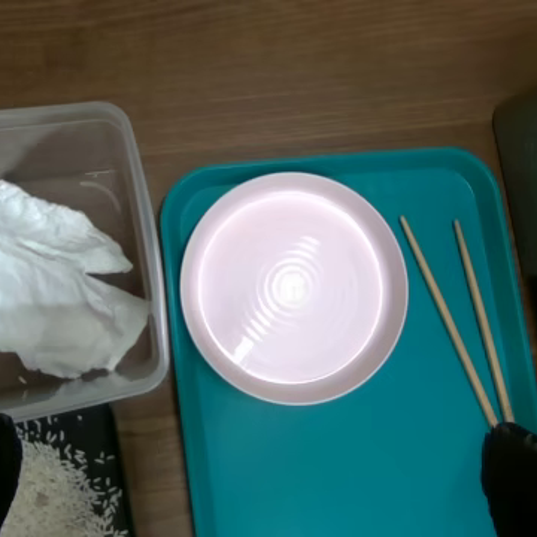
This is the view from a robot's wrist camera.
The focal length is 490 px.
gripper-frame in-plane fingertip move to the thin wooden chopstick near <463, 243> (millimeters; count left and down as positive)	(-191, 100)
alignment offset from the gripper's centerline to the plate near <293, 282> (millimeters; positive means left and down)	(-33, 115)
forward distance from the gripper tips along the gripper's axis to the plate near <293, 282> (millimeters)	288
